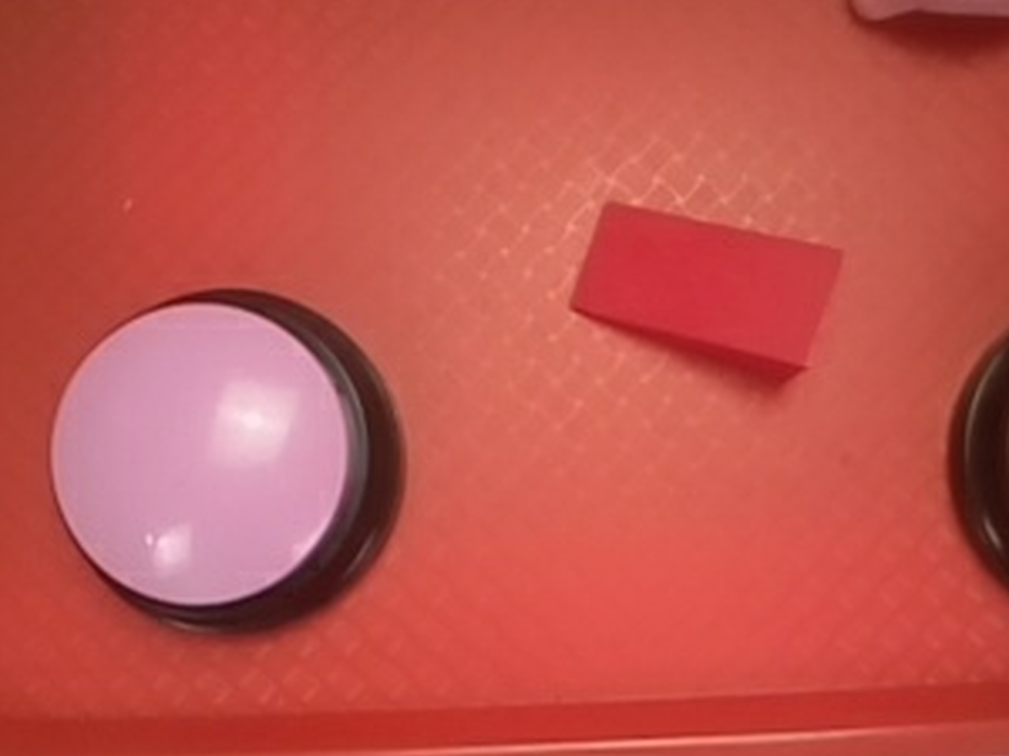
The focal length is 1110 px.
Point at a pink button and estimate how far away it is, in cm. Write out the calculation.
Position in the image: (206, 435)
Opposite edges: (67, 522), (338, 387)
Apparent span = sqrt((338 - 67)^2 + (522 - 387)^2) = 303 px
Real span: about 7.1 cm
Distance from the camera = focal length * real span / apparent span = 1110 * 7.1 / 303 = 26.0 cm
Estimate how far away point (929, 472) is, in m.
0.290
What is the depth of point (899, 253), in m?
0.292
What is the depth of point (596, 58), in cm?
29.2
